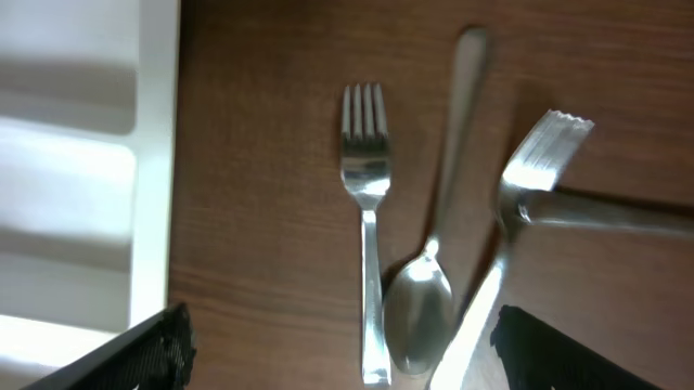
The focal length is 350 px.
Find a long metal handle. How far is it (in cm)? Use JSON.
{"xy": [550, 209], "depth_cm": 20.1}
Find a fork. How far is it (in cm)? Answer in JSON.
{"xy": [364, 158], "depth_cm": 20.2}
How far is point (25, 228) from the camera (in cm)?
22.9
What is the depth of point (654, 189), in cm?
19.6
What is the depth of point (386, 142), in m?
0.201
